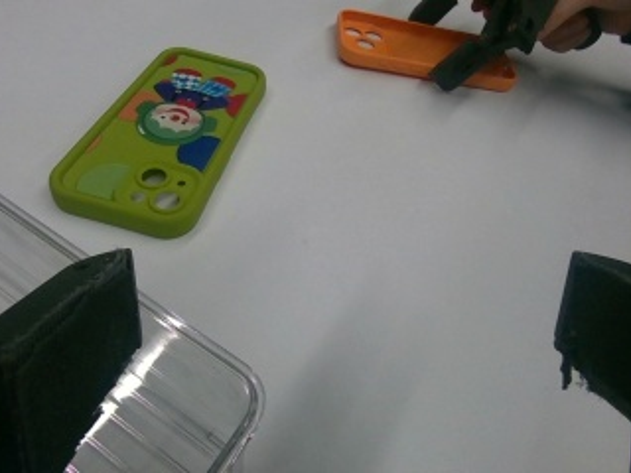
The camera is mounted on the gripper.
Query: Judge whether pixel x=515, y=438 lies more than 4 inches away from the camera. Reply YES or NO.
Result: YES
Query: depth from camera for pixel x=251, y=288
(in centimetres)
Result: ~20.4 centimetres
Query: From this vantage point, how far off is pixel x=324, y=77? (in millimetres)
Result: ~328 millimetres
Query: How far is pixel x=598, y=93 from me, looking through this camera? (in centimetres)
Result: ~38.8 centimetres
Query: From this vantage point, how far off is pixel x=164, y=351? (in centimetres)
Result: ~17.8 centimetres
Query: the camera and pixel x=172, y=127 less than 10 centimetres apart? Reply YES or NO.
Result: NO
